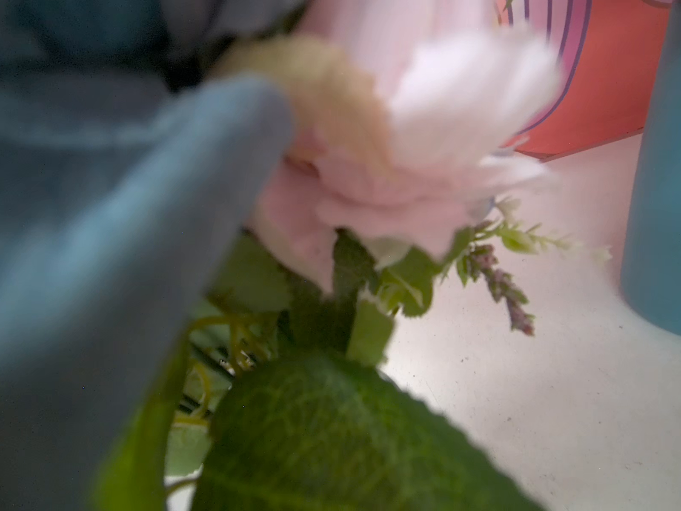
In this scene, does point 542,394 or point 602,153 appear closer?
point 542,394

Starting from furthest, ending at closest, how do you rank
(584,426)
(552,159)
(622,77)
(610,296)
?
(552,159), (622,77), (610,296), (584,426)

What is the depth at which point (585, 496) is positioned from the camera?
204 mm

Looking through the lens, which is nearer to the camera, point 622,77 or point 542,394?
point 542,394

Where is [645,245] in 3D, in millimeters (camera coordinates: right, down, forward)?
(222, -7, 218)

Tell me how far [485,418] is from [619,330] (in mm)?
134

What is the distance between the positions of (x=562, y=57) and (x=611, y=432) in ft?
1.353

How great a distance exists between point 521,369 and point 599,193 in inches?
9.33

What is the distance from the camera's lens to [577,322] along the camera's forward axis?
277 mm

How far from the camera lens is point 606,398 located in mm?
231

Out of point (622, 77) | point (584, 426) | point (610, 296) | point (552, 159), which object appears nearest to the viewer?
point (584, 426)

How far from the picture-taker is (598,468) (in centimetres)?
21.0

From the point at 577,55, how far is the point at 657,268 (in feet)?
1.018

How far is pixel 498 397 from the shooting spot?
0.268 meters

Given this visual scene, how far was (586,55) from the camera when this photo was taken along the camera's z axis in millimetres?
378

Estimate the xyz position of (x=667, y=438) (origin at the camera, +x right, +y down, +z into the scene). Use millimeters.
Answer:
(221, 116, 204)

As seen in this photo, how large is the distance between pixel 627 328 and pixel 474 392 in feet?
0.445

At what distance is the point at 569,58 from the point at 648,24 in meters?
0.070

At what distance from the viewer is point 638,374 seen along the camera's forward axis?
232 millimetres

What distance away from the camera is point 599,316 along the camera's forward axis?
27.1 centimetres

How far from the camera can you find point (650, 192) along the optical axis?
0.648 ft

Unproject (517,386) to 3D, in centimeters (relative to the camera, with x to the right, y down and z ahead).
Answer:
(16.0, 11.1, 26.6)

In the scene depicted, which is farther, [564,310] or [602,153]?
[602,153]
